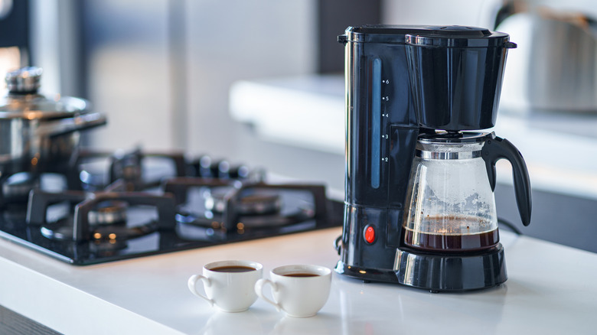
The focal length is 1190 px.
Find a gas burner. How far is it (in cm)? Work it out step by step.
Position in the image: (246, 204)
Endpoints: (165, 190), (326, 207)
Apparent size = sqrt((326 - 165)^2 + (207 - 190)^2) = 162 px
Actual size ≈ 22.1 cm
Depth = focal length * actual size / apparent size = 1190 * 22.1 / 162 = 162.3 cm
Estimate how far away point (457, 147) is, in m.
1.290
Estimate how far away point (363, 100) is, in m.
1.324
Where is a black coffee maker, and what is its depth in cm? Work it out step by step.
Position in the image: (425, 156)
Endpoints: (423, 27), (428, 289)
Apparent size = sqrt((428 - 423)^2 + (289 - 27)^2) = 262 px
Actual size ≈ 28.6 cm
Depth = focal length * actual size / apparent size = 1190 * 28.6 / 262 = 129.9 cm
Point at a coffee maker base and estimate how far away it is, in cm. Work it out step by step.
Position in the image: (438, 271)
Endpoints: (337, 271), (505, 269)
Apparent size = sqrt((505 - 337)^2 + (271 - 269)^2) = 168 px
Actual size ≈ 18.3 cm
Depth = focal length * actual size / apparent size = 1190 * 18.3 / 168 = 129.6 cm
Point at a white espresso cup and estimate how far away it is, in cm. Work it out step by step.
Position in the image: (298, 289)
Endpoints: (255, 291), (329, 287)
Apparent size = sqrt((329 - 255)^2 + (291 - 287)^2) = 74 px
Actual size ≈ 7.5 cm
Depth = focal length * actual size / apparent size = 1190 * 7.5 / 74 = 120.6 cm
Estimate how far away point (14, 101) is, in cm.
167.4
